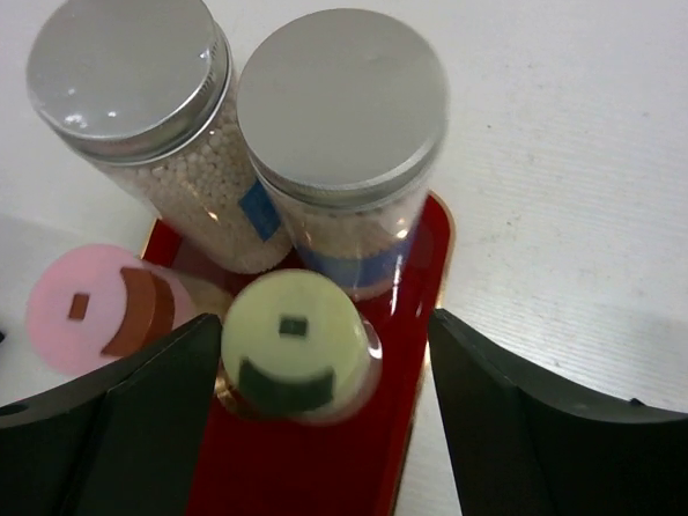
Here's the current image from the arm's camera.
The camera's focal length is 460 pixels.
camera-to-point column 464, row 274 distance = 10 inches
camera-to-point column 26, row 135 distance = 12 inches
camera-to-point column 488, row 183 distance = 11 inches
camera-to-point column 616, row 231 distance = 10 inches
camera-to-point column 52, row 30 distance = 5 inches
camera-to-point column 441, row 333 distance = 5 inches
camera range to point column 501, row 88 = 12 inches
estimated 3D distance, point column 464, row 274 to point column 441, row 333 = 5 inches
